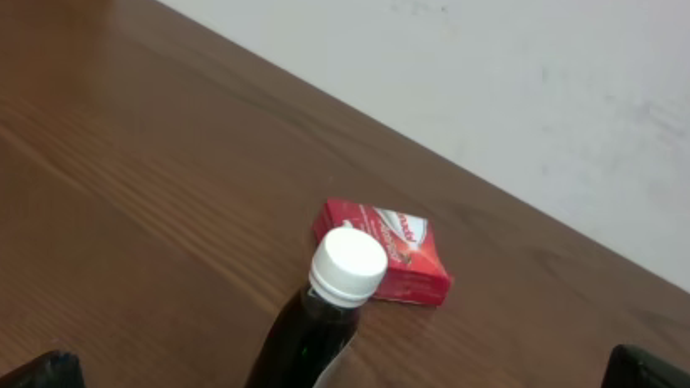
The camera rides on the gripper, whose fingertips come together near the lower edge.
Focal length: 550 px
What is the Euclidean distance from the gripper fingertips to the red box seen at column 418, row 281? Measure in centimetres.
My estimate: 28.9 centimeters.
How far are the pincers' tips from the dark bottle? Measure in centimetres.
Distance is 13.6 centimeters.
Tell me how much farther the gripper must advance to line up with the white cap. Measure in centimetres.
I'd say 10.9 centimeters.
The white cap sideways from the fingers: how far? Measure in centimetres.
Estimate: 0.7 centimeters right.
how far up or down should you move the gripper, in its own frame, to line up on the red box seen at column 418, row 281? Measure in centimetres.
Move the gripper 15.3 centimeters down.
